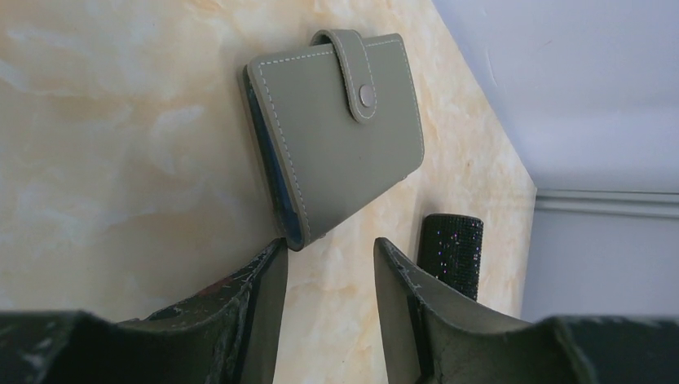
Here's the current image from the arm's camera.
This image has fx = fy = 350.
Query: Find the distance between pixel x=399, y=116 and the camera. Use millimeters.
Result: 192 mm
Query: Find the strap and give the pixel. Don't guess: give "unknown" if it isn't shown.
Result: x=354, y=68
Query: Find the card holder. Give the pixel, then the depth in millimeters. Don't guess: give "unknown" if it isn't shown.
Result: x=336, y=134, 153 mm
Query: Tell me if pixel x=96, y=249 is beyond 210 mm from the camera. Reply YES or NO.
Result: NO
